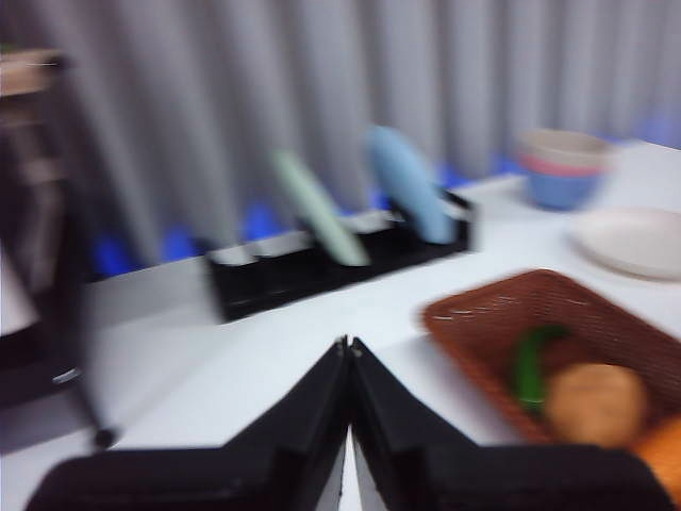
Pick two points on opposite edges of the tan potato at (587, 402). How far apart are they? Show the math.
Actual size ≈ 7.7 cm
Endpoints: (547, 397), (645, 411)
Apparent size = sqrt((645 - 547)^2 + (411 - 397)^2) = 99 px
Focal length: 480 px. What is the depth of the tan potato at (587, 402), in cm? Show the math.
Distance = focal length * actual size / apparent size = 480 * 7.7 / 99 = 37.3 cm
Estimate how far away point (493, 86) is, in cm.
90.8
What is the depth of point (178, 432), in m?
0.48
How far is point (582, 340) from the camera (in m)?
0.52
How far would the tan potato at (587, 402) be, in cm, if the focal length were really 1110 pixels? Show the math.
Distance = focal length * actual size / apparent size = 1110 * 7.7 / 99 = 86.3 cm
